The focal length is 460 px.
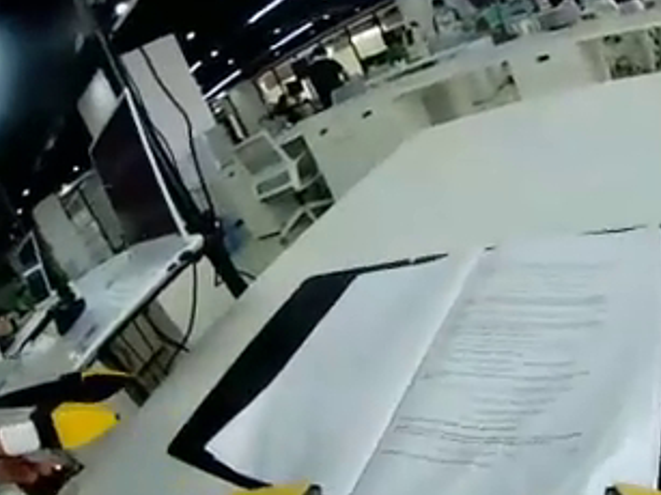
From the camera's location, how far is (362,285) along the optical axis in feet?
1.794

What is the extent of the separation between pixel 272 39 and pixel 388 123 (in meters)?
3.898

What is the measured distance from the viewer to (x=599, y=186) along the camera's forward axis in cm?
46.6

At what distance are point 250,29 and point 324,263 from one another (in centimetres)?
587.6

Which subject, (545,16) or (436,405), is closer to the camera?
(436,405)

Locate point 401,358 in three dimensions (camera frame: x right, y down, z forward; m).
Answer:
(0.058, 0.093, 0.369)

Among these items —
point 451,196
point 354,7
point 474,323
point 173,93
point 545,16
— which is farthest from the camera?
point 354,7

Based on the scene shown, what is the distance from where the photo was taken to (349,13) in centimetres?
566.7

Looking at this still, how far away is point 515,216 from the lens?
50.3 cm

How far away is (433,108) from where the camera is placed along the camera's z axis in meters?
3.101

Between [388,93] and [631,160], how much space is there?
2531 millimetres

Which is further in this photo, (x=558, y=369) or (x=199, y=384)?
(x=199, y=384)

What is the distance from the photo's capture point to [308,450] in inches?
13.00

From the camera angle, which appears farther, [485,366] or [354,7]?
[354,7]

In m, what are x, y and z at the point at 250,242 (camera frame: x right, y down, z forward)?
(-0.709, -0.056, 3.994)

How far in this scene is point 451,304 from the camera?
0.394 m

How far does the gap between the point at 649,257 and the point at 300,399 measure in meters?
0.334

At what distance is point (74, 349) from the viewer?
0.587m

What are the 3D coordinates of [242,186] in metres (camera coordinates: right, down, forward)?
(-0.738, -0.504, 3.686)

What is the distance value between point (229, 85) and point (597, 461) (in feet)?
20.728

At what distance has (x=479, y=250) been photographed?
456mm

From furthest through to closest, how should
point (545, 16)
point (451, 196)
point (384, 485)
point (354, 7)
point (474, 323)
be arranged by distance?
point (354, 7) → point (545, 16) → point (451, 196) → point (474, 323) → point (384, 485)

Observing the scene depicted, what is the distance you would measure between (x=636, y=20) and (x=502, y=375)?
8.969 feet
